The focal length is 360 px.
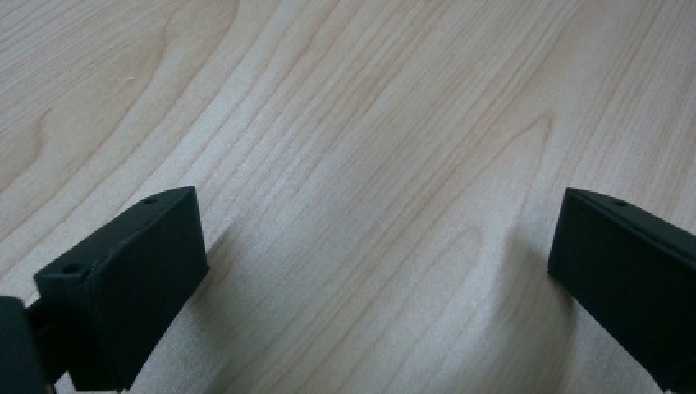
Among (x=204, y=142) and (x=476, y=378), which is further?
(x=204, y=142)

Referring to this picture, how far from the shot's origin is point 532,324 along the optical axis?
0.090 m

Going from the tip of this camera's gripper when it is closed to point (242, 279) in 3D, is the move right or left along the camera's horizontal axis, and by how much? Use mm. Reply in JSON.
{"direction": "left", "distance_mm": 38}

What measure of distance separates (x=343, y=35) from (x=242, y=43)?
37mm

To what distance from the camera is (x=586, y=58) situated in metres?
0.127

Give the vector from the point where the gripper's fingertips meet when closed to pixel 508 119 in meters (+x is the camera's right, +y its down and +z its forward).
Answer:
(0.042, -0.033, 0.002)

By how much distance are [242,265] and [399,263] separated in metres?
0.043

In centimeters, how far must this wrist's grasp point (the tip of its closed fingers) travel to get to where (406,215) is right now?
1.4

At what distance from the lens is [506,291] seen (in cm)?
9.3

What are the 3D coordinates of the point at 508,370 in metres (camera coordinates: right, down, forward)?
(0.039, 0.042, 0.086)

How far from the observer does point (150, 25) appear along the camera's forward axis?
0.133 m

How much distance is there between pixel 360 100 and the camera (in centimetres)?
11.9

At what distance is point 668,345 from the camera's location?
6.0 centimetres

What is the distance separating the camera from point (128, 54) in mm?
127

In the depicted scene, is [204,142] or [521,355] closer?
[521,355]

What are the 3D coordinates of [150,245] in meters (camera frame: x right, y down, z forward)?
(-0.037, 0.009, 0.067)

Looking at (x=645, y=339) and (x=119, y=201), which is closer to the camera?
(x=645, y=339)

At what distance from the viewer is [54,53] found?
12.7cm

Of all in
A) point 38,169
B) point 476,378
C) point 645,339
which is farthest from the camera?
point 38,169

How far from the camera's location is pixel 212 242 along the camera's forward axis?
0.325 feet

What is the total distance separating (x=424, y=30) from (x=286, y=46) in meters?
0.051

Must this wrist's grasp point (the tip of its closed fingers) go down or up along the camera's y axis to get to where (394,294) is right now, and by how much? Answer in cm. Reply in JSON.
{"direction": "down", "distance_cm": 1.8}

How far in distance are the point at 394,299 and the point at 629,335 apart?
4.9cm

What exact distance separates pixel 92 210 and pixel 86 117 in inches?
1.38

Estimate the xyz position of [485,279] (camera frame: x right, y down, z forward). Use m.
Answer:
(0.036, 0.022, 0.095)

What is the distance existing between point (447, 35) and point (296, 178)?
79 mm

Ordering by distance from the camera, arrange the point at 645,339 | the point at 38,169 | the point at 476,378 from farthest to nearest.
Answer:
the point at 38,169 → the point at 476,378 → the point at 645,339
